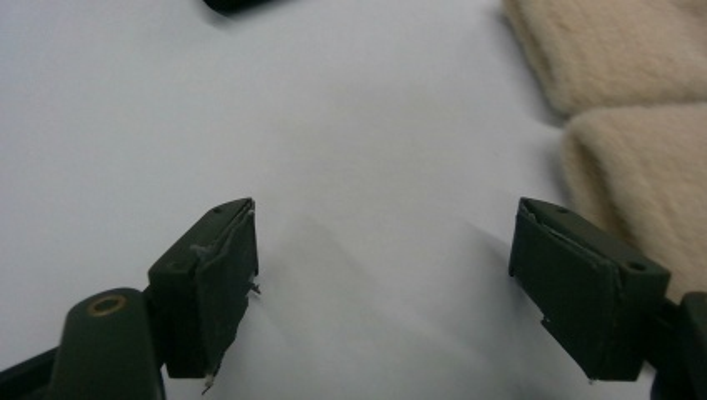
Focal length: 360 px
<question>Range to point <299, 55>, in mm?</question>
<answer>Looks like 152 mm.</answer>
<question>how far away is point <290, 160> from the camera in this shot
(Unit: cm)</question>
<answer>Maybe 12.5 cm.</answer>
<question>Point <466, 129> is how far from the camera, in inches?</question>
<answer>5.1 in.</answer>
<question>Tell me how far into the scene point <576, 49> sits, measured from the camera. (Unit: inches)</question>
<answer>That's 4.9 in.</answer>
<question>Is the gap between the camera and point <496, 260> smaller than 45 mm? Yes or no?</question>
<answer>no</answer>
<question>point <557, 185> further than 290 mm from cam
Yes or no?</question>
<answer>no</answer>
